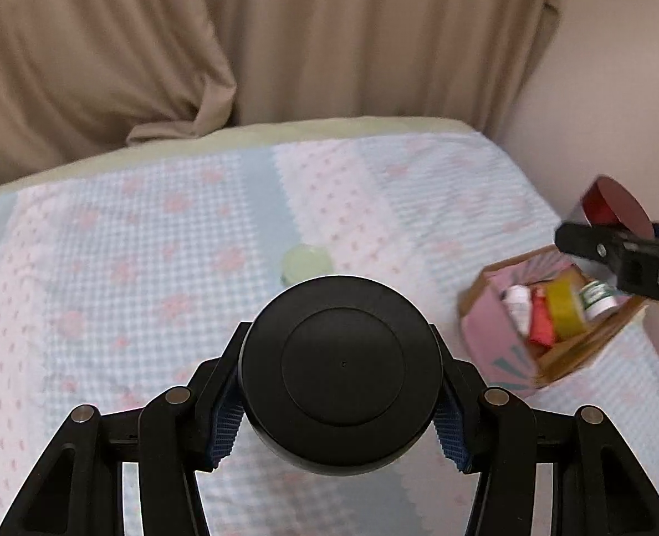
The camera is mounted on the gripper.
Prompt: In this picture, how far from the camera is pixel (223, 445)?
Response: Its depth is about 7.7cm.

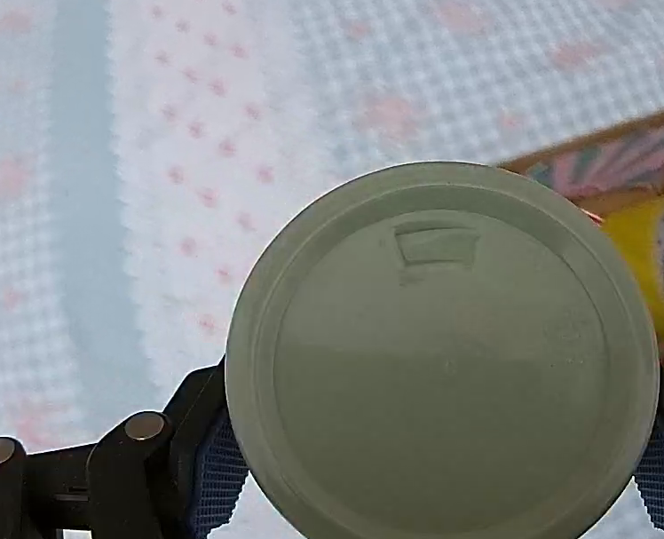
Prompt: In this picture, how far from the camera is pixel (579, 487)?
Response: Its depth is about 7.7cm.

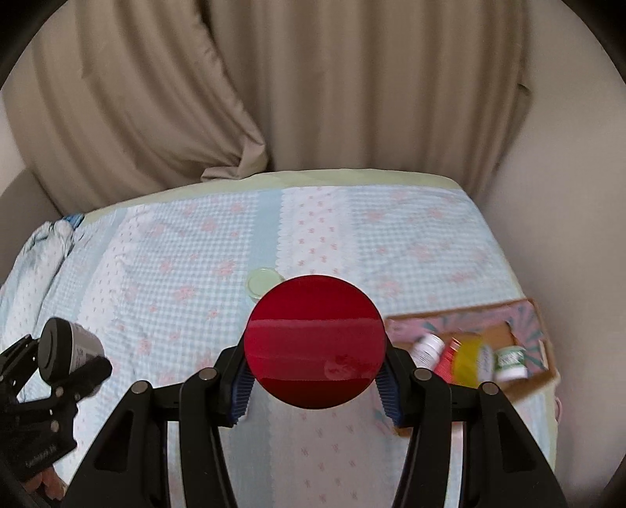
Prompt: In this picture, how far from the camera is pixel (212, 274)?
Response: Its depth is about 49.4cm.

